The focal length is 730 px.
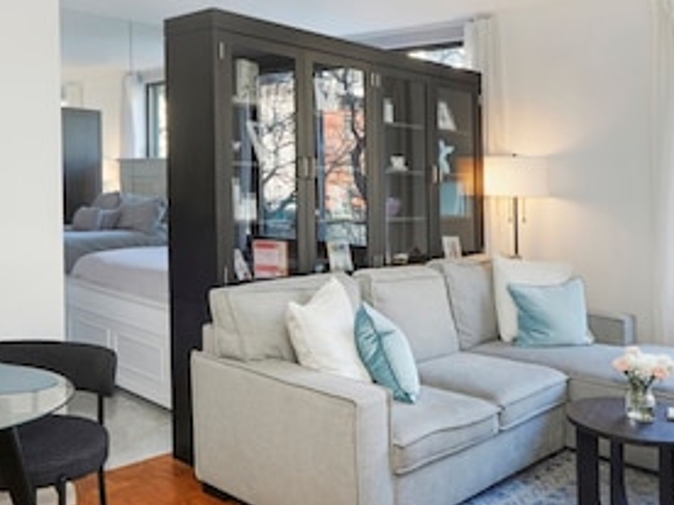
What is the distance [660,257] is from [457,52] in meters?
2.21

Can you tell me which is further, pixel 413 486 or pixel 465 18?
pixel 465 18

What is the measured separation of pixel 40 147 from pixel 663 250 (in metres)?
3.52

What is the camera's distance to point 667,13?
4.31m

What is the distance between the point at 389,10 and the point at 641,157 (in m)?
1.96

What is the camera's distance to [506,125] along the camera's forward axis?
5128 mm

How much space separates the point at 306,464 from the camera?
2.77m

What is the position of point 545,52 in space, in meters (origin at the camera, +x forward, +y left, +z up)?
(4.93, -1.40, 1.35)

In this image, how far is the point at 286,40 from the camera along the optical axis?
3.74 meters

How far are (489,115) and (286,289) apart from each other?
248 centimetres

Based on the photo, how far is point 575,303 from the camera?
4.16 m

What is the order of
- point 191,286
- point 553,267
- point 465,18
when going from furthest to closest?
point 465,18
point 553,267
point 191,286

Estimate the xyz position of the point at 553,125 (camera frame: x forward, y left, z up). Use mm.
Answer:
(4937, -1449, 857)

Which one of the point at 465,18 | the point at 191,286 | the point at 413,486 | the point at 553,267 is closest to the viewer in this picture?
the point at 413,486

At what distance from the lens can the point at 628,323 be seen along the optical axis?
4282 mm

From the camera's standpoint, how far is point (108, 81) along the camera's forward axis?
6.35 meters

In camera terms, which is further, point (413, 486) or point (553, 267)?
point (553, 267)

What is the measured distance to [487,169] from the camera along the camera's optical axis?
16.1ft

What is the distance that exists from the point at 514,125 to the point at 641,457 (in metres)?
2.44

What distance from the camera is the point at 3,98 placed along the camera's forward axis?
2.80 meters

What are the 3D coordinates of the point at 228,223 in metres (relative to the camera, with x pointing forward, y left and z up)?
(3.48, 0.53, 0.14)

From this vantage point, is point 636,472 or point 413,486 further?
point 636,472

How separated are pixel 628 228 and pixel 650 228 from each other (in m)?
0.14
